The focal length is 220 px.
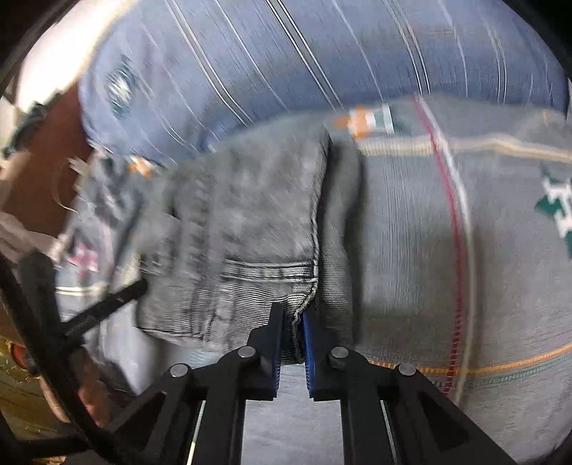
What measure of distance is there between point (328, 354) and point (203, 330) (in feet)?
0.359

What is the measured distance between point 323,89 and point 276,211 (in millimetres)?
255

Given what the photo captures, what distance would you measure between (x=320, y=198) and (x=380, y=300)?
0.087m

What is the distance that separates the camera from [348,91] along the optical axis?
264mm

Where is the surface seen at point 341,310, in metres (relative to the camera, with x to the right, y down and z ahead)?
(0.032, 0.037, 0.131)

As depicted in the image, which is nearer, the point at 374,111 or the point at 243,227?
the point at 243,227

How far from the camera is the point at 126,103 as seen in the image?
31.4cm

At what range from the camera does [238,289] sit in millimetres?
146

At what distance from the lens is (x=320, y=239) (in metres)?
0.143

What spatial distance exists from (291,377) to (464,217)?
0.195 m

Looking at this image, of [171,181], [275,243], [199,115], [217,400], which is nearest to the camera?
[217,400]

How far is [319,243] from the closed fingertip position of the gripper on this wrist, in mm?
46

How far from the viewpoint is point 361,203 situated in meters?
0.188

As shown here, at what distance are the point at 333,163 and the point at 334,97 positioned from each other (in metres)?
0.202

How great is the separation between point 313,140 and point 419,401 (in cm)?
17.7

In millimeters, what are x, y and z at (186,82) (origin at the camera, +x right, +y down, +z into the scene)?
(-185, -302, 284)

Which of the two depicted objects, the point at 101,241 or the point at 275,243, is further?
the point at 101,241

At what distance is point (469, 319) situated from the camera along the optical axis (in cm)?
11.5

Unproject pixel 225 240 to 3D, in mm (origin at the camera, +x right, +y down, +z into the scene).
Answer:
(-48, -7, 163)

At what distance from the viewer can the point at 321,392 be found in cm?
6.2

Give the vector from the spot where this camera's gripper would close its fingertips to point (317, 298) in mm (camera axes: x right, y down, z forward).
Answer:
(16, -8, 0)

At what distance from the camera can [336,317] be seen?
130mm

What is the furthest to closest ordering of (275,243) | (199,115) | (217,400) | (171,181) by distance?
(199,115) → (171,181) → (275,243) → (217,400)

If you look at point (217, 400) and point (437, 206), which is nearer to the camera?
point (217, 400)

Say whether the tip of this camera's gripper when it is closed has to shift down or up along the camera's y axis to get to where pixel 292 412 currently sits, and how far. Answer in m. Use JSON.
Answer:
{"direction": "down", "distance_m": 0.094}

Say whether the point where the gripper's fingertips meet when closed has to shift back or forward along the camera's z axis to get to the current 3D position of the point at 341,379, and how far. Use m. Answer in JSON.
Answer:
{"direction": "back", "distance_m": 0.065}

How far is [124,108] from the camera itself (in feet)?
1.060
